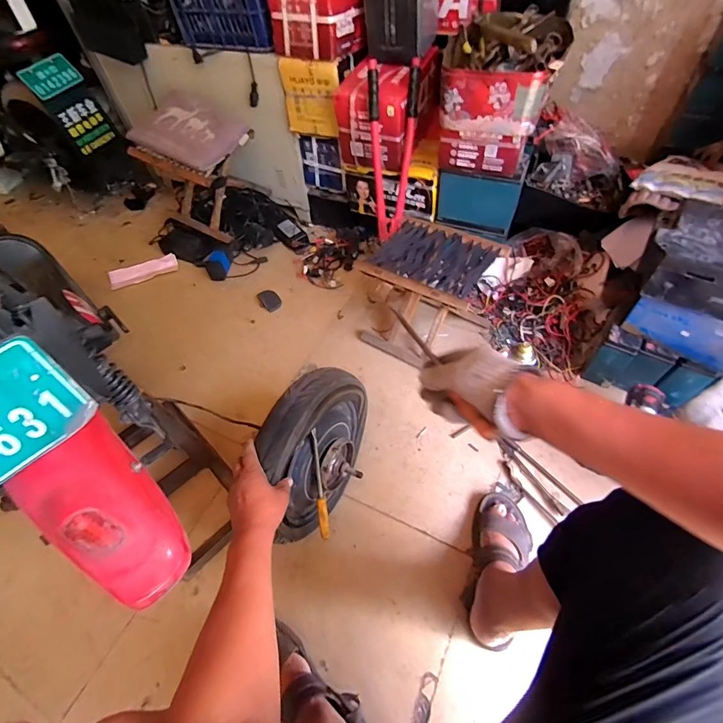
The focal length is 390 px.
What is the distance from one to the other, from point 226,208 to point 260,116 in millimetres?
332

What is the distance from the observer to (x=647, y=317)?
89.9 centimetres

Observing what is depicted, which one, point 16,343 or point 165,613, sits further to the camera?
point 165,613

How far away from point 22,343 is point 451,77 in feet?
3.174

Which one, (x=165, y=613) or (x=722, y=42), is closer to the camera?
(x=165, y=613)

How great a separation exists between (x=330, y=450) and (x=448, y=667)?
0.467m

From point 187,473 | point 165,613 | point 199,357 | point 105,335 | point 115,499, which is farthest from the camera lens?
point 199,357

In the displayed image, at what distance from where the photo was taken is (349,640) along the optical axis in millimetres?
775

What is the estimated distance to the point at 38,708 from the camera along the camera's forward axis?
0.753 metres

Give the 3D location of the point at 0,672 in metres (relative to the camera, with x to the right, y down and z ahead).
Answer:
(-0.718, 0.620, 0.778)

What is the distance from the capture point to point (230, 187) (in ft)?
4.679

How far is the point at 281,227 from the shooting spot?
4.766ft

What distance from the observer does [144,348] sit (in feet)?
3.895

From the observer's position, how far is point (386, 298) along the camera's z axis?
1311mm

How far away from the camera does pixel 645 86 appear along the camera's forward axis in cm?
123.1

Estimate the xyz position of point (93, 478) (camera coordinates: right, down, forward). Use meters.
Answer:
(-0.296, 0.129, 0.431)

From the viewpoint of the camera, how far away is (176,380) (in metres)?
1.117

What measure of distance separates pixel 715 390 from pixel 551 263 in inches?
24.18

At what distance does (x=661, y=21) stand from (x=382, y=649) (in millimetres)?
1770

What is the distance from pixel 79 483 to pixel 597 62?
1683mm

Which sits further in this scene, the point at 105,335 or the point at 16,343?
the point at 105,335

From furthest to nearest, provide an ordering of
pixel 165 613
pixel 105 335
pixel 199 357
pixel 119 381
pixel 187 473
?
pixel 199 357 > pixel 187 473 > pixel 165 613 > pixel 105 335 > pixel 119 381

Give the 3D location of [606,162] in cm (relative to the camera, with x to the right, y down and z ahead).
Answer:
(72.4, -58.6, 115.2)
